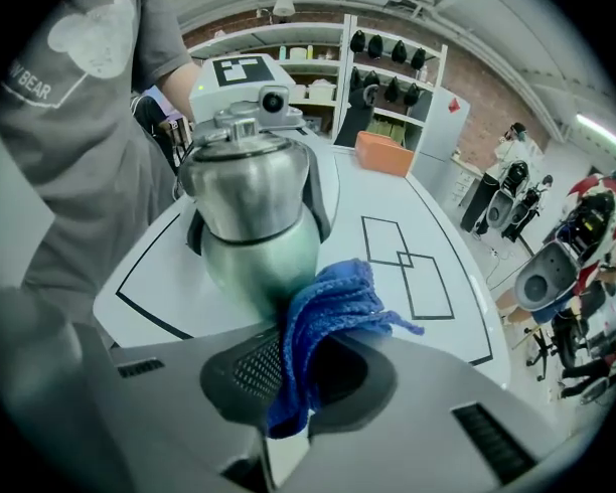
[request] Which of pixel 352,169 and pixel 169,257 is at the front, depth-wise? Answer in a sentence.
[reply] Pixel 169,257 is nearer the lens.
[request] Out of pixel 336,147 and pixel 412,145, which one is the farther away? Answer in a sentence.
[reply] The farther one is pixel 412,145.
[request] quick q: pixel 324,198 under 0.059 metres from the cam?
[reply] No
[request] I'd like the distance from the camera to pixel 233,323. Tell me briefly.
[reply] Roughly 0.128 metres from the viewpoint.
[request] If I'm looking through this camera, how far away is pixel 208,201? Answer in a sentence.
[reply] It's about 0.065 metres away.
